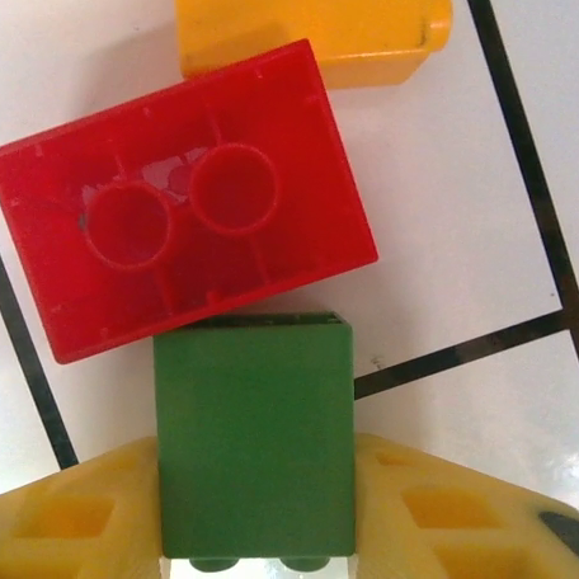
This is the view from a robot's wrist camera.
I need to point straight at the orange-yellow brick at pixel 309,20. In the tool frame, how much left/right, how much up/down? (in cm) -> 0.8 centimeters to the right; 7.4 centimeters up
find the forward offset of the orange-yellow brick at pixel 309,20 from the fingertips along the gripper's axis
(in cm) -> 1.7 centimeters
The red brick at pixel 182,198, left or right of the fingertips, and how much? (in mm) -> 11 millimeters to the left
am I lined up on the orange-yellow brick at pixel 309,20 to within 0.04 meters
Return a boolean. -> false
